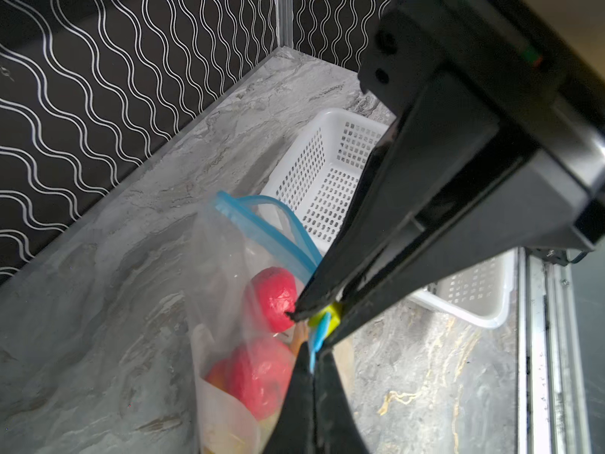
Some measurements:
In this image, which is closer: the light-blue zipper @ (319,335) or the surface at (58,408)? The light-blue zipper @ (319,335), I think.
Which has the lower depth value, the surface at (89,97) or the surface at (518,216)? The surface at (518,216), by the look of it.
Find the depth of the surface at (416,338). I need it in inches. Roughly 15.0 inches from the viewpoint.
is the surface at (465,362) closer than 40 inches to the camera yes
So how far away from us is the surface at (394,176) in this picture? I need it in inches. About 2.8 inches from the camera.
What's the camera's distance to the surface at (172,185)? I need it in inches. Around 19.6 inches.
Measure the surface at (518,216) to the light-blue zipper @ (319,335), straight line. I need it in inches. About 2.6 inches apart.
